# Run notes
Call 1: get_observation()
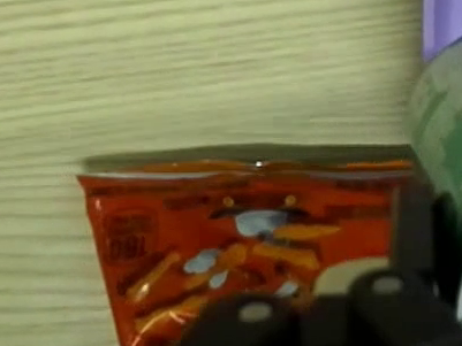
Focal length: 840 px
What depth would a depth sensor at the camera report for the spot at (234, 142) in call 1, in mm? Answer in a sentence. It's about 302 mm away.
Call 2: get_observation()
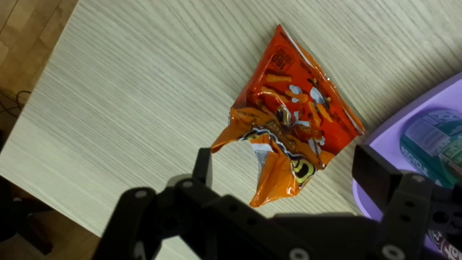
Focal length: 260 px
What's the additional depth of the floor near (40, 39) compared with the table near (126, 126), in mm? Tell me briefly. 744 mm behind.
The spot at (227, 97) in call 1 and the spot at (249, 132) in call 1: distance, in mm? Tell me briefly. roughly 15 mm
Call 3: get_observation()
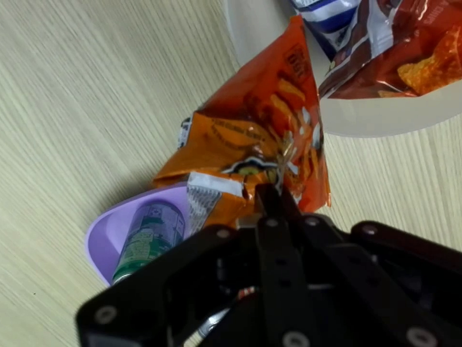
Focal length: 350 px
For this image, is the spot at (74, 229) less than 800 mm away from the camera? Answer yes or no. Yes.
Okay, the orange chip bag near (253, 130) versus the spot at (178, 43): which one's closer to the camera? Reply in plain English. The orange chip bag near (253, 130), by the look of it.
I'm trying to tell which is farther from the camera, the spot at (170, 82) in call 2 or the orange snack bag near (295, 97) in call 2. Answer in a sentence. The spot at (170, 82) in call 2 is farther.
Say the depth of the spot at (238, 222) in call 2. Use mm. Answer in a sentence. Its depth is about 82 mm.
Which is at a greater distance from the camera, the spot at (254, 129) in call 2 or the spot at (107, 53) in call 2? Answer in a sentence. The farther one is the spot at (107, 53) in call 2.
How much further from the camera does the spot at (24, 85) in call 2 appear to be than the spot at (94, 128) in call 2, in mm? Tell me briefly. 830 mm, approximately.
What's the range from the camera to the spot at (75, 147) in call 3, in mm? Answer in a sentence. The depth is 339 mm.
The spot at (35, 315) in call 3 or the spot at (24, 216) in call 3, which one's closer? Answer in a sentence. The spot at (24, 216) in call 3 is in front.
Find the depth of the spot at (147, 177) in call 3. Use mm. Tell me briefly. Approximately 361 mm.
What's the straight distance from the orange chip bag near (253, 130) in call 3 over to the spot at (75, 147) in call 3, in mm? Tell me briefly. 249 mm or so.
